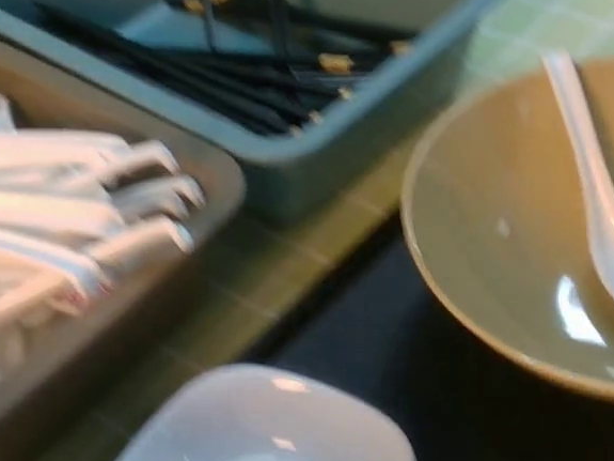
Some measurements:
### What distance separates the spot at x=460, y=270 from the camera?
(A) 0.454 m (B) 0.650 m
A

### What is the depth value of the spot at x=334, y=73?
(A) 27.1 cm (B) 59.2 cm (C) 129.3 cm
B

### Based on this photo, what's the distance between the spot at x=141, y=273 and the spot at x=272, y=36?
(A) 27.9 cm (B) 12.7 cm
A

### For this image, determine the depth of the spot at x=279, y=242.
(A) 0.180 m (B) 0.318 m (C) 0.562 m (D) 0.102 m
C

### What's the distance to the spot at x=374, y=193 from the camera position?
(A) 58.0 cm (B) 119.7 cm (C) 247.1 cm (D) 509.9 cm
A

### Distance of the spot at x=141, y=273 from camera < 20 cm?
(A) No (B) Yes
A

